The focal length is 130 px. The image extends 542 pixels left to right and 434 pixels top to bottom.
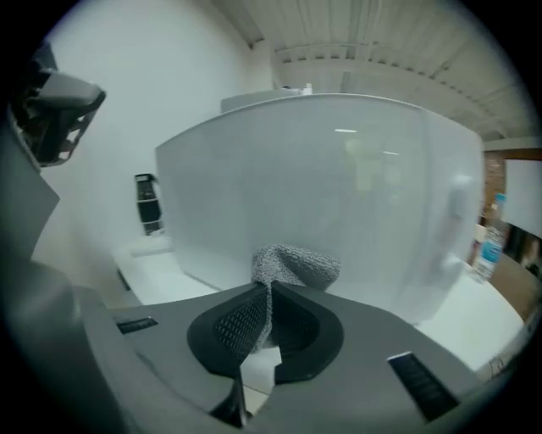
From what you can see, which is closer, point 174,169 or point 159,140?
point 174,169

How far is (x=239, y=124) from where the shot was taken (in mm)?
108

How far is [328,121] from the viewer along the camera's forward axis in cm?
8.3

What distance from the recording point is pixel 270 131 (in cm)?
10.1

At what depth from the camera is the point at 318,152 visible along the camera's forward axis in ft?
0.313

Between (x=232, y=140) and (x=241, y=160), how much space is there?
2.3 centimetres

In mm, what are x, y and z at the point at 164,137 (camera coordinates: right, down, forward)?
(-545, -409, 505)

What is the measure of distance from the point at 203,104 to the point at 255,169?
1.045 m

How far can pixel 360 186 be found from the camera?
0.305 ft

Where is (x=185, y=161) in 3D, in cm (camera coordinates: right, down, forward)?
(-11.3, -7.3, 14.9)

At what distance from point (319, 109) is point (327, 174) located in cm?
5.4

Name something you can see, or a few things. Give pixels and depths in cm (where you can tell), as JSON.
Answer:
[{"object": "microwave", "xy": [339, 187], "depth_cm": 10.1}, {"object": "cloth", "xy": [297, 264]}]

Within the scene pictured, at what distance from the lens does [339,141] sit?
3.33 inches

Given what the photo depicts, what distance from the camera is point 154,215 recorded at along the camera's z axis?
413 mm

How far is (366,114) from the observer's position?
2.75 inches

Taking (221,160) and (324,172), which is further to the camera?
(221,160)

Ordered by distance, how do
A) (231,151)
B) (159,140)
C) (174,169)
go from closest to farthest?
1. (231,151)
2. (174,169)
3. (159,140)

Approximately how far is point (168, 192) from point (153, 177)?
0.377 metres
